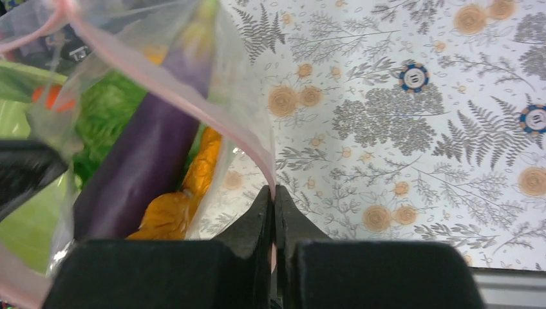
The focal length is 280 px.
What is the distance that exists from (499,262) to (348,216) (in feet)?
0.709

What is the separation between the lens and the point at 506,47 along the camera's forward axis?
1.230 ft

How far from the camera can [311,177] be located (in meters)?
0.415

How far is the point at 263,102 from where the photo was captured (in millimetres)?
419

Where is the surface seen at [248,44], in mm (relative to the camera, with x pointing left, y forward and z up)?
(40, 419, 171)

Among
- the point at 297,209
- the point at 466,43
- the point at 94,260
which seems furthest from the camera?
the point at 466,43

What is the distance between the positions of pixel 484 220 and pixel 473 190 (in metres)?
0.044

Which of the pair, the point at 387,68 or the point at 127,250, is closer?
the point at 127,250

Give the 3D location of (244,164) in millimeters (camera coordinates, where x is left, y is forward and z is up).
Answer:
(47, 427, -10)

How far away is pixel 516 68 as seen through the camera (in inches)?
14.73

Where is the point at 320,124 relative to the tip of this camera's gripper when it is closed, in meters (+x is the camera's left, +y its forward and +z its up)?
(-0.067, 0.261, 0.067)

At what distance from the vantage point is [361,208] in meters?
0.408

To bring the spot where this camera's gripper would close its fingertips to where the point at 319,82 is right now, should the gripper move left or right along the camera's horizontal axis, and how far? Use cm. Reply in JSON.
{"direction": "right", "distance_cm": 6.4}

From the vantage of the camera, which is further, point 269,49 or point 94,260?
point 269,49

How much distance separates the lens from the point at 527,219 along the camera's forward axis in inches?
14.95

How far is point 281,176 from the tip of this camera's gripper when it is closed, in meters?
0.272

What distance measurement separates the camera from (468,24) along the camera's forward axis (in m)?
0.380

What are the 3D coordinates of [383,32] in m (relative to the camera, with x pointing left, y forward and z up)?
(-0.154, 0.394, 0.178)

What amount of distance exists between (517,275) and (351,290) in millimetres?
506

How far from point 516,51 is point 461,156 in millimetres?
156

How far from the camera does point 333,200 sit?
1.353 ft

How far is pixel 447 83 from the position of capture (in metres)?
0.386

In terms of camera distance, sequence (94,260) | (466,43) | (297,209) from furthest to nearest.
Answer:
(466,43) > (297,209) > (94,260)

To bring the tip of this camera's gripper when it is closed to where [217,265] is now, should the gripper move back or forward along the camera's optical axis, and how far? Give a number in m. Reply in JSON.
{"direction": "back", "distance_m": 0.117}

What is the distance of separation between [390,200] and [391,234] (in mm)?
49

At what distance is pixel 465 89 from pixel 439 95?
3.5 centimetres
